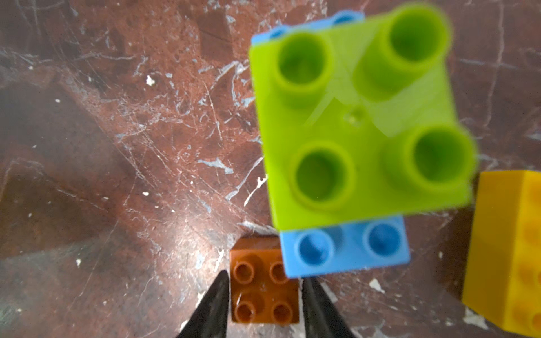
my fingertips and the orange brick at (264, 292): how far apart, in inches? 0.4 in, roughly.
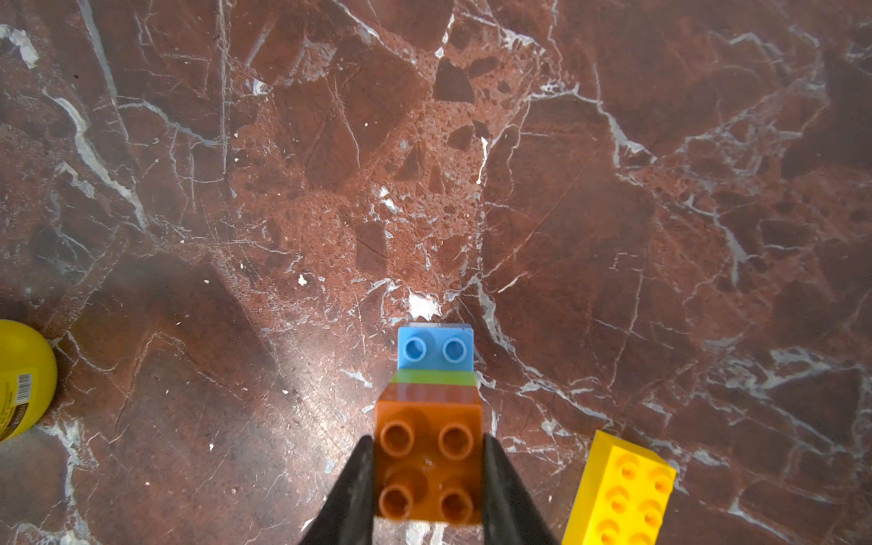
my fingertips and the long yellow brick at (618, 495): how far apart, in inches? 4.7 in, roughly.
